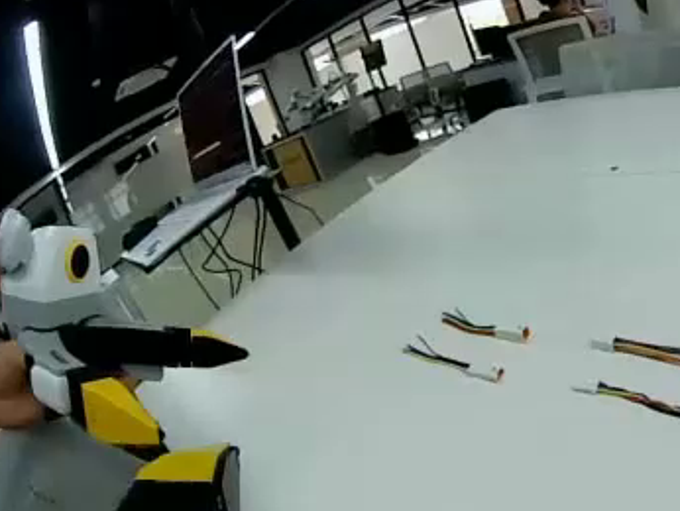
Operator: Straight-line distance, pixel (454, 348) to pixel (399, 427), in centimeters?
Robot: 8.6 cm
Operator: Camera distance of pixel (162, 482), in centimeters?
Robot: 8.3 cm
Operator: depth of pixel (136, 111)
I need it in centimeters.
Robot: 527.8 cm
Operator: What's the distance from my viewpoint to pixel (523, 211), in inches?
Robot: 19.4 in
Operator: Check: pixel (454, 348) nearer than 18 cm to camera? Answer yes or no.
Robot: no
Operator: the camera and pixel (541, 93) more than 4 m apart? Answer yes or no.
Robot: no
